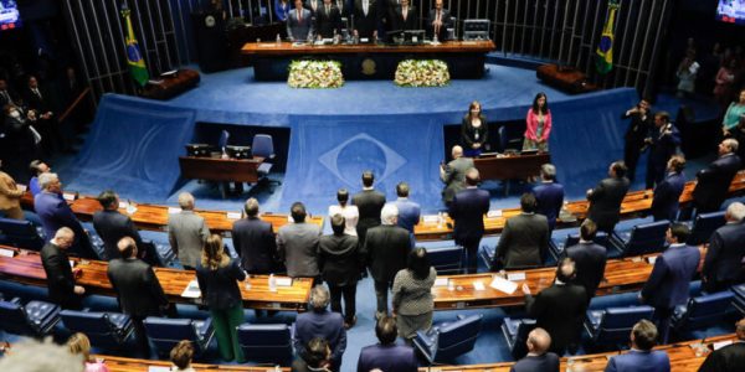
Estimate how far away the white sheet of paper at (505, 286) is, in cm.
607.0
